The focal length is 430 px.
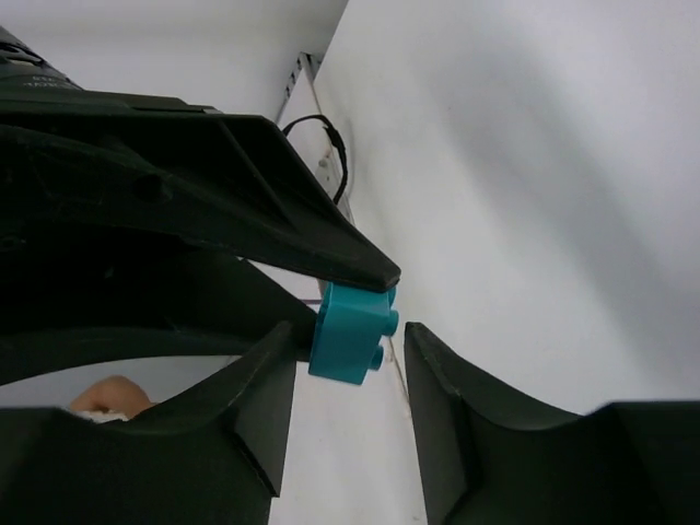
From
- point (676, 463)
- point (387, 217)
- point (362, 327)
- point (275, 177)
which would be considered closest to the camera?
point (676, 463)

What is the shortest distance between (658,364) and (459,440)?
251 millimetres

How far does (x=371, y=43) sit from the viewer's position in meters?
0.55

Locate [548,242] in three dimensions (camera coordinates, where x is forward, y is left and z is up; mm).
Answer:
(322, -143, 19)

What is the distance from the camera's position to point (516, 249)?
1.136 ft

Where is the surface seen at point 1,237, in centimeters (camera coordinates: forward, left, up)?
(11.5, 9.6, 0.8)

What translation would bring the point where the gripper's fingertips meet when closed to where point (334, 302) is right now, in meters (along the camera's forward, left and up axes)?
(-0.017, 0.005, 0.011)

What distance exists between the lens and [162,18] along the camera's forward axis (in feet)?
2.17

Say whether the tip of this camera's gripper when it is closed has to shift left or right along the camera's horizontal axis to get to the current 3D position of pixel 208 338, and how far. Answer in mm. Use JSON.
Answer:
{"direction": "left", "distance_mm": 48}

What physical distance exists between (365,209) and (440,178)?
145 mm

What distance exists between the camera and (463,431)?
66mm

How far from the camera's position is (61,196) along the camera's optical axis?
0.334ft

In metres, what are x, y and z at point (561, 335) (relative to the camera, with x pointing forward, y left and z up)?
(0.310, -0.147, -0.049)

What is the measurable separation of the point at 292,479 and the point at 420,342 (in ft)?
2.35

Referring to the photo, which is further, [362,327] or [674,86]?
[674,86]

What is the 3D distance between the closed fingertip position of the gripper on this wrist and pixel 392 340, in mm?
351

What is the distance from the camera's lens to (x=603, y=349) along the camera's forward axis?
28.3 cm

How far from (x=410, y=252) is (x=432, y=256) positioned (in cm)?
3.7

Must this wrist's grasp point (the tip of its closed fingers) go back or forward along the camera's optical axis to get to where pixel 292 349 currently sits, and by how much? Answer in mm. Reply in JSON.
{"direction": "back", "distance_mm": 18}

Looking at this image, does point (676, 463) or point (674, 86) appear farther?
point (674, 86)

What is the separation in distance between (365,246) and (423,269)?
31.2 centimetres

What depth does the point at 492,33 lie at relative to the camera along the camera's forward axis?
373 millimetres

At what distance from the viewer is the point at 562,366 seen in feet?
1.01

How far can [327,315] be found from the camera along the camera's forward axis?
0.437 ft

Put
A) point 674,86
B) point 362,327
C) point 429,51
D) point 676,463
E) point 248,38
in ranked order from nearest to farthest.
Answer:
point 676,463
point 362,327
point 674,86
point 429,51
point 248,38

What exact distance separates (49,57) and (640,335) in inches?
34.74

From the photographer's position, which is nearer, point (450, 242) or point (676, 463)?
point (676, 463)
